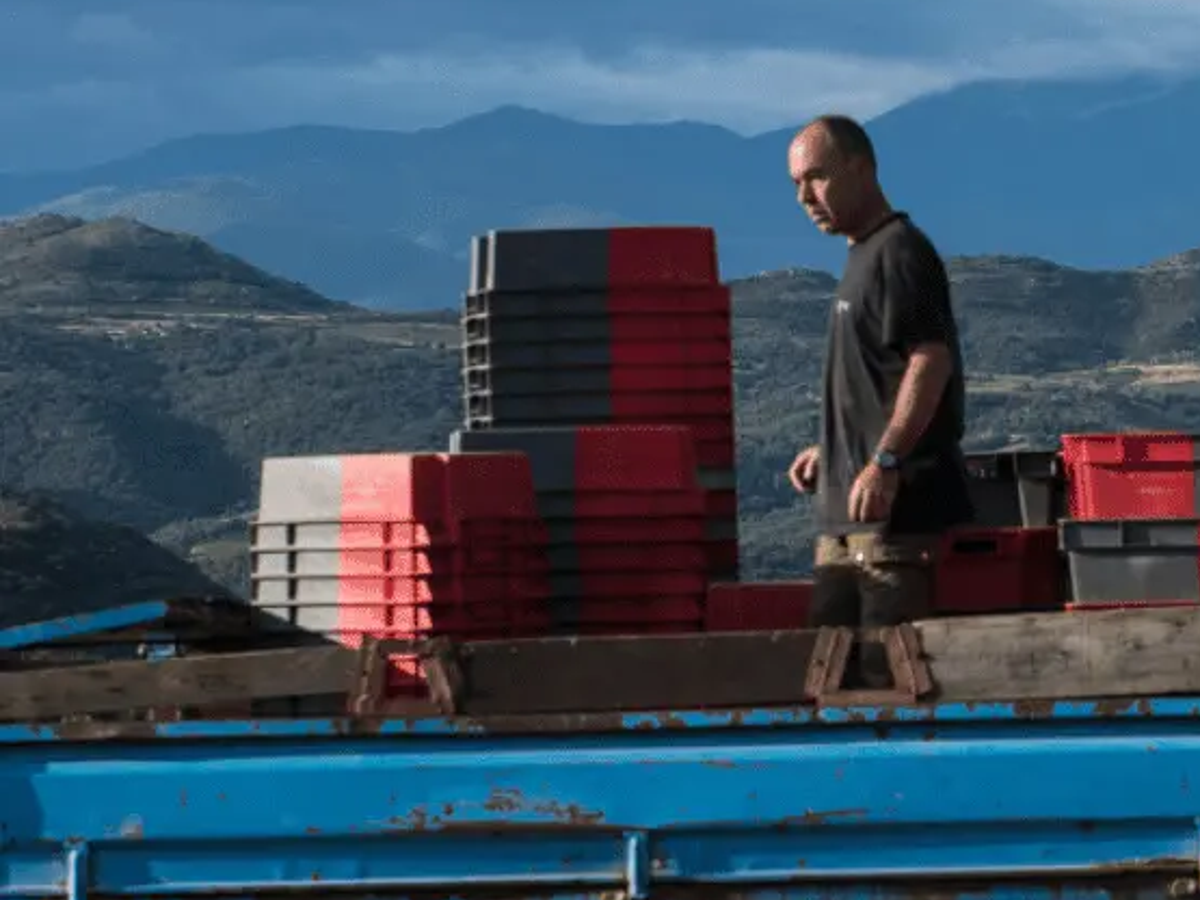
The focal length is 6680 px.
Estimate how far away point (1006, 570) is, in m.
17.778
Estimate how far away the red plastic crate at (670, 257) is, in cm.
1925.8
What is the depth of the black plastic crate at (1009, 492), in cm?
1907.7
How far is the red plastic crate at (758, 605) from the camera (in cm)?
1823.1
